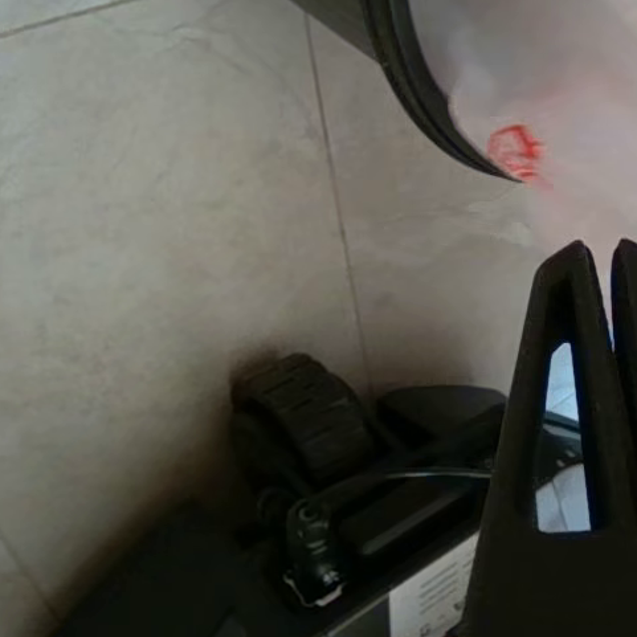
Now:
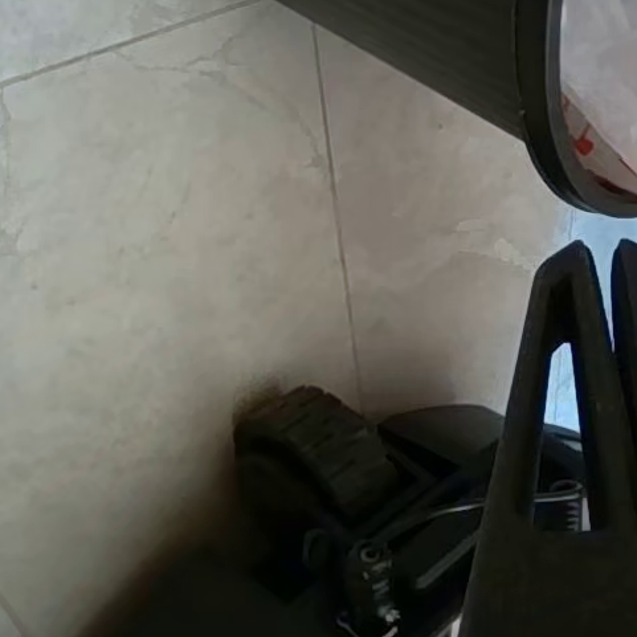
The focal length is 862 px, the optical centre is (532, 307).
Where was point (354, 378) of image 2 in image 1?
[359, 350]
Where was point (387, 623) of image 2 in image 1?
[326, 583]
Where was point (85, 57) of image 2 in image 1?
[63, 18]
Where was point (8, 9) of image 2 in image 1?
out of view
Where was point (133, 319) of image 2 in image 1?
[120, 274]
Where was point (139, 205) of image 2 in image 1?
[123, 164]
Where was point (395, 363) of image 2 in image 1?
[404, 340]
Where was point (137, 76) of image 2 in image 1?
[116, 38]
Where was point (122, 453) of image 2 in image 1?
[114, 402]
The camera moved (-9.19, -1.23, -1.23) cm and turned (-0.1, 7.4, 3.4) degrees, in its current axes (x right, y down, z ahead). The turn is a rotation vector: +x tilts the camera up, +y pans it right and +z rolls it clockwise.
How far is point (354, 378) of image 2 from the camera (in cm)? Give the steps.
Match in image 1: (359, 350)
Lens distortion: small
Without the rotation = (359, 350) rotated by (0.1, -7.4, -3.4) degrees = (242, 364)
Parallax in x = 242 − 354 = -112 px
Pixels from centre = 242 − 532 = -290 px
Depth = (focal length × move right − pixels from centre × move ahead) / parallax = (862 × (-9.19) − (-290) × (-1.23)) / (-112) = (-7921.78 − 356.7) / (-112) = -8278.48 / (-112) = 73.9 cm
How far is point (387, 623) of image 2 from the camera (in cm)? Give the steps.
Match in image 1: (326, 583)
Lens distortion: small
Without the rotation = (326, 583) rotated by (0.1, -7.4, -3.4) degrees = (222, 608)
Parallax in x = 222 − 387 = -165 px
Pixels from centre = 222 − 532 = -310 px
Depth = (focal length × move right − pixels from centre × move ahead) / parallax = (862 × (-9.19) − (-310) × (-1.23)) / (-165) = (-7921.78 − 381.3) / (-165) = -8303.08 / (-165) = 50.3 cm
